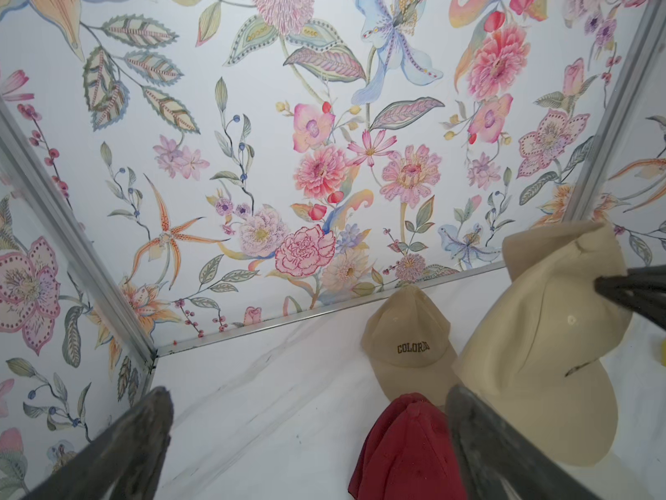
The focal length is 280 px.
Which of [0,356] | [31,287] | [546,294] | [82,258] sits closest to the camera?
[546,294]

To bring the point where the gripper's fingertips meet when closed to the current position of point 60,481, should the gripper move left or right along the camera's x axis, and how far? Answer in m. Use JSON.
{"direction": "left", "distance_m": 0.051}

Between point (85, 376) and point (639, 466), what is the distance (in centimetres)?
92.6

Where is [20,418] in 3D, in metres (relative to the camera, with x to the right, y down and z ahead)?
(-0.451, 0.228, 0.372)

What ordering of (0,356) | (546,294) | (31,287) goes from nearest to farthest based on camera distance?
(546,294), (0,356), (31,287)

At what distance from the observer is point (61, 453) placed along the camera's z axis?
0.424m

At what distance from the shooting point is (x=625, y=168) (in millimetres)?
725

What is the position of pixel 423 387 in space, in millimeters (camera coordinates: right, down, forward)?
(169, 245, 556)

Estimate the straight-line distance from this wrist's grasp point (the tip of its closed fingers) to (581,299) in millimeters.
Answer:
285

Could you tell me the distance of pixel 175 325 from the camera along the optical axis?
0.679 metres

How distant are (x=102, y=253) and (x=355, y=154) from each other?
56.5cm

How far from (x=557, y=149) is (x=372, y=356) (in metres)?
0.661

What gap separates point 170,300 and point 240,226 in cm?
24.9

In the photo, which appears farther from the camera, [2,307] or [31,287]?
[31,287]

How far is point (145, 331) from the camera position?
0.661m

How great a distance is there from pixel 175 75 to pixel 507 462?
1.862 feet

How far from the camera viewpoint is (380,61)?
0.520 m

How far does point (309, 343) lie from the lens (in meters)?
0.665

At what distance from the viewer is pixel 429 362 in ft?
1.946

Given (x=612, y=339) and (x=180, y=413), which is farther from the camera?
(x=180, y=413)

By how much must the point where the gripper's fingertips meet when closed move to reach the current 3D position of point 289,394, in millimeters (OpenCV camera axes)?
(-84, 226, 474)

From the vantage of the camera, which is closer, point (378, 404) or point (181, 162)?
point (181, 162)

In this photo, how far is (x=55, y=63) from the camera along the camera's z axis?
15.28 inches

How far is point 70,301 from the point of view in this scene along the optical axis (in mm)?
497

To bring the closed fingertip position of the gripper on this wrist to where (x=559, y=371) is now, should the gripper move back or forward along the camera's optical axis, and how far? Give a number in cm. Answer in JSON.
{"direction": "forward", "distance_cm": 18.3}

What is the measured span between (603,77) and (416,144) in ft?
1.446

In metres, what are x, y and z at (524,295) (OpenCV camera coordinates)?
(0.171, 0.038, 0.269)
